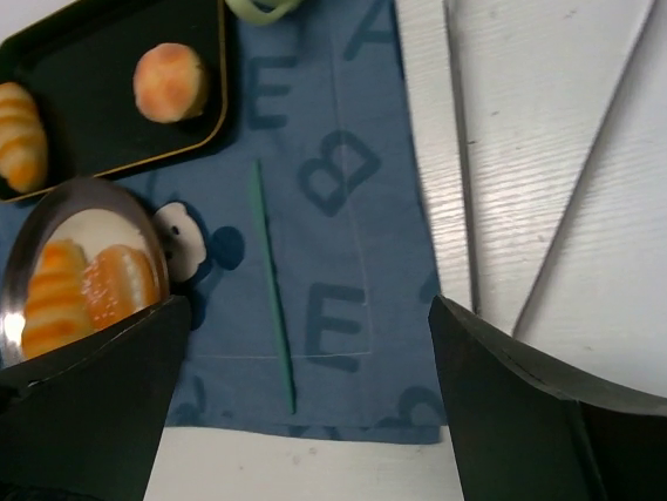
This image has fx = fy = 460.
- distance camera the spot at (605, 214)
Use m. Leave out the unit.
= 0.255
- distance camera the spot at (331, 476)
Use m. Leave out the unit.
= 0.313
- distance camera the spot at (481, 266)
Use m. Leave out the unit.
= 0.281
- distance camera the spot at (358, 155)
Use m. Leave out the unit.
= 0.317
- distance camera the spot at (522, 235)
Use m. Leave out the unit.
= 0.273
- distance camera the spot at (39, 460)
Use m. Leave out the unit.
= 0.073
